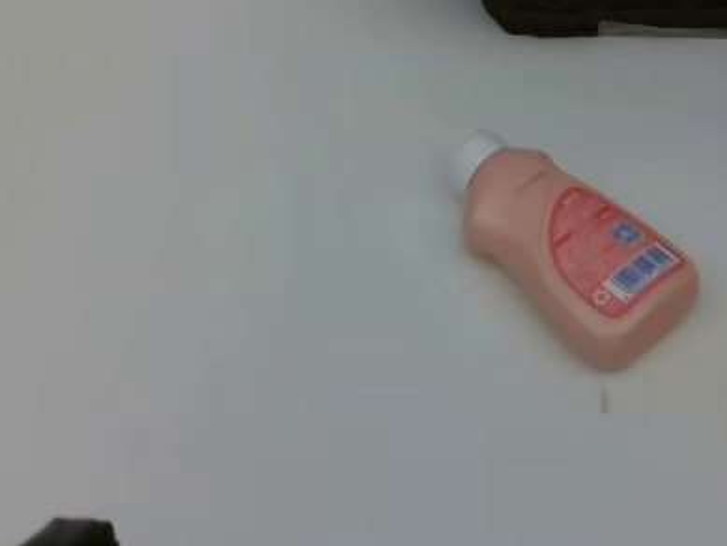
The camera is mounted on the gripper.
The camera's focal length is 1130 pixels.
Please verify whether the lens is less than 94 centimetres from the surface at (578, 423).
yes
Please verify whether the lens is less than 100 centimetres from the surface at (574, 281).
yes
Please verify whether the lens is less than 31 centimetres from the surface at (415, 449).
no
Please verify whether the lens is less than 100 centimetres from the surface at (666, 8).
yes
Please verify whether the lens is less than 70 centimetres from the surface at (651, 244).
yes
Please verify whether the lens is less than 88 centimetres from the surface at (539, 513).
yes
